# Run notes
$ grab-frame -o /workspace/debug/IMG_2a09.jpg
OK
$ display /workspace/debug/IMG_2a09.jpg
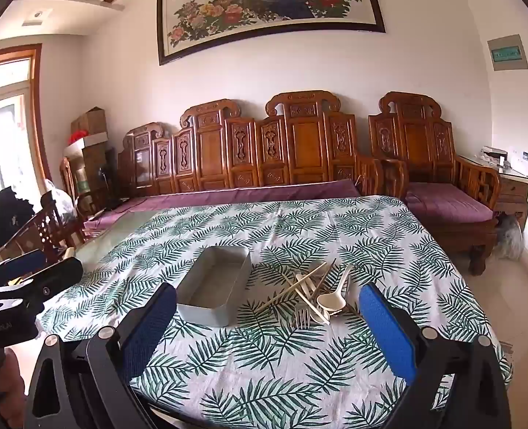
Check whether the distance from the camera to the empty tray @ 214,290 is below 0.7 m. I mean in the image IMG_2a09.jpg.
Yes.
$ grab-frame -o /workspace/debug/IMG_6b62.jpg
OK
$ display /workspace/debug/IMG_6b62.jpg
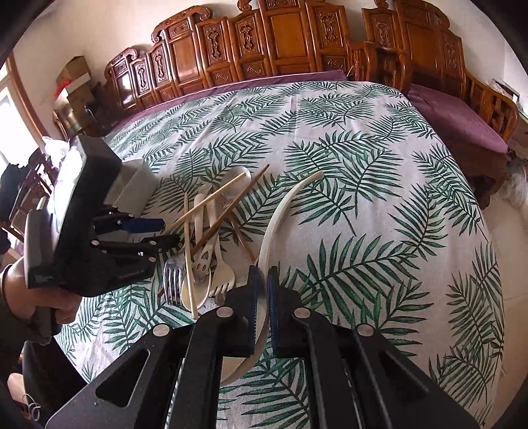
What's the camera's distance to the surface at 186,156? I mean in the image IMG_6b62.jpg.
About 0.36 m.
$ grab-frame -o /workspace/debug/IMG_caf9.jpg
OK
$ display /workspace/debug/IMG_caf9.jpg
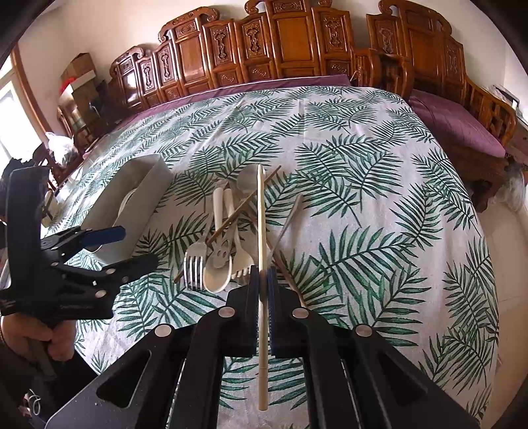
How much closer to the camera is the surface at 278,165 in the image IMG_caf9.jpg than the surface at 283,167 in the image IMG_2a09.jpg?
1.23 m.
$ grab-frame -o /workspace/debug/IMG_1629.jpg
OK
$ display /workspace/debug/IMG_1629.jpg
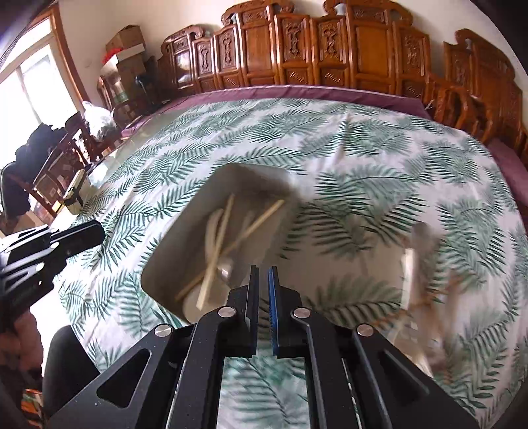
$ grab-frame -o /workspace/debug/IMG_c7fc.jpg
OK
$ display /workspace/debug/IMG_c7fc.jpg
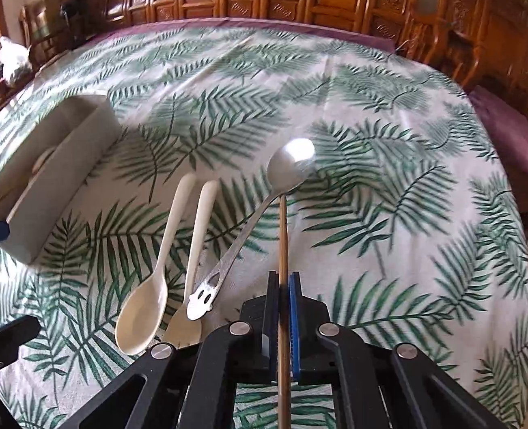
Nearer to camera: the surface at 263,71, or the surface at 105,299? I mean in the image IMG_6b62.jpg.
The surface at 105,299.
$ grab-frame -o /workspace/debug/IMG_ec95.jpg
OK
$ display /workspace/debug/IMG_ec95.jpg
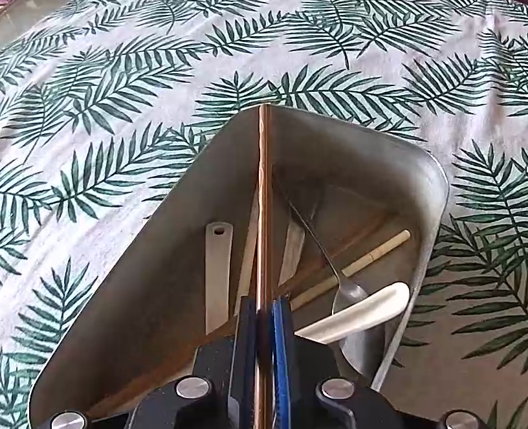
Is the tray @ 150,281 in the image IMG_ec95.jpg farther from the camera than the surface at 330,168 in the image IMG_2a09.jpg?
No.
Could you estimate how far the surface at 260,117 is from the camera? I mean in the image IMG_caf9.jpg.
About 0.44 m.
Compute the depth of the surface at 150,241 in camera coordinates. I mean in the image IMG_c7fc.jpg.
About 0.19 m.
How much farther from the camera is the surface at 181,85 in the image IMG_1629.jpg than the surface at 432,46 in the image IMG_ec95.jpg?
1.02 m.
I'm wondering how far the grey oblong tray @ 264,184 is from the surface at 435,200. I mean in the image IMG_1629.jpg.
About 0.28 m.
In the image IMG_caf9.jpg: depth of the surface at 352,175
About 0.27 m.
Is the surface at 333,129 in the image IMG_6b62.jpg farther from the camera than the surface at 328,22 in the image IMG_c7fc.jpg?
No.
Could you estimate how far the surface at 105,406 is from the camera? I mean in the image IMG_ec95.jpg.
About 0.17 m.
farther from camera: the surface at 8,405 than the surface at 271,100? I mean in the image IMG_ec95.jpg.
No.
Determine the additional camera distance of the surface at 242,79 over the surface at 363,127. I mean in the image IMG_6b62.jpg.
About 0.74 m.
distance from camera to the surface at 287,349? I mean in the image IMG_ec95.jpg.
About 0.10 m.
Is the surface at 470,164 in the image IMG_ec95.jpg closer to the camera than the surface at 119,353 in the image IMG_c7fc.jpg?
No.
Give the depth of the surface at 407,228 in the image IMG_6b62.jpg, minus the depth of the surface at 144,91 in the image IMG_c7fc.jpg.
-0.14 m.
